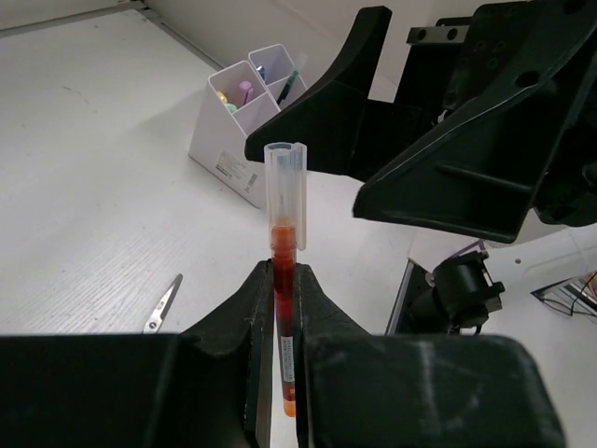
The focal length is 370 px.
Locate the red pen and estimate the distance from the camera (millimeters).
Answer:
[284, 215], 132 millimeters

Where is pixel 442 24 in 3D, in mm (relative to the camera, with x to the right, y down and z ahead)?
(80, -116, 204)

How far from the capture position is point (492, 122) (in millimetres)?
142

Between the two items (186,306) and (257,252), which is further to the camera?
(257,252)

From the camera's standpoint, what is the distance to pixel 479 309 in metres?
0.454

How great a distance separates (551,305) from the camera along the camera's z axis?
0.774 m

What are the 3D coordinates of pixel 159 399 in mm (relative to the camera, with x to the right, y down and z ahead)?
(-13, 15, 33)

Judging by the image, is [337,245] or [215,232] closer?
[215,232]

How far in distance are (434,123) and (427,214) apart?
0.284 ft

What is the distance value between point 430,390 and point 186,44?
0.844m

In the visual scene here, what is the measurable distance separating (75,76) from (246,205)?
32.1 cm

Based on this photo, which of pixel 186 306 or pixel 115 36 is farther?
pixel 115 36

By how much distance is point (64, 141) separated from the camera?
1.543 ft

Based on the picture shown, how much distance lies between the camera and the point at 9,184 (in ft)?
1.339

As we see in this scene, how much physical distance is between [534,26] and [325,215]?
0.480 metres

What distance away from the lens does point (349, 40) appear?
0.215m

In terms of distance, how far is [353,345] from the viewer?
0.109 ft

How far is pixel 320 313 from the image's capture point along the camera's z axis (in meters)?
0.090
